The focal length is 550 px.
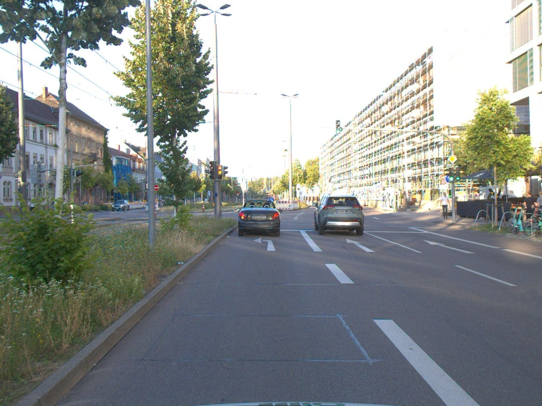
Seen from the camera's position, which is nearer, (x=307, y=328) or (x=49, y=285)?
(x=307, y=328)

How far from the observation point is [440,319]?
7.02m

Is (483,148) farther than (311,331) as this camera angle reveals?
Yes

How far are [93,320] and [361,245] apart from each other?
42.6ft

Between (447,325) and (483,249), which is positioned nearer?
(447,325)

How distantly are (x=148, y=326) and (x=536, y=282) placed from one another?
7.50m

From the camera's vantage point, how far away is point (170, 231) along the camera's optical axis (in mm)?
16788

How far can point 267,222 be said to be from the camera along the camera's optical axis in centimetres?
2121

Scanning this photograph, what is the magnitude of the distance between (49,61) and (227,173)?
26007 mm

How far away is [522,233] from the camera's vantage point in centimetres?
2320

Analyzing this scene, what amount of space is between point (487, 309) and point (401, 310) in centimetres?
126

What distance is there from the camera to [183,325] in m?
6.66

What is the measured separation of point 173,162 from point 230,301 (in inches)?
387

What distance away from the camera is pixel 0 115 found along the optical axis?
27459mm

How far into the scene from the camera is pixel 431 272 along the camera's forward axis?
37.9ft

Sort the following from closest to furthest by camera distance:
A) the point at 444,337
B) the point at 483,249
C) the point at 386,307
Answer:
the point at 444,337 < the point at 386,307 < the point at 483,249

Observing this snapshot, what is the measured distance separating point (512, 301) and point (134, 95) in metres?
13.3

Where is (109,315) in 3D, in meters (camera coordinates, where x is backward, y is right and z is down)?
(-6.40, -1.88, 1.25)

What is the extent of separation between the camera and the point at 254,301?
813cm

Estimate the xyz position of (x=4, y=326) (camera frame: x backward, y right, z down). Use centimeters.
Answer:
(-555, -269, 120)

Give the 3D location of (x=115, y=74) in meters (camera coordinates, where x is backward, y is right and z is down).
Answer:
(-17.35, -4.94, -3.90)

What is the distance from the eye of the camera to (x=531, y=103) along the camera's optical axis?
3973 cm

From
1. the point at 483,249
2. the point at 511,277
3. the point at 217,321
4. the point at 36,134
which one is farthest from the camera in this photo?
the point at 36,134
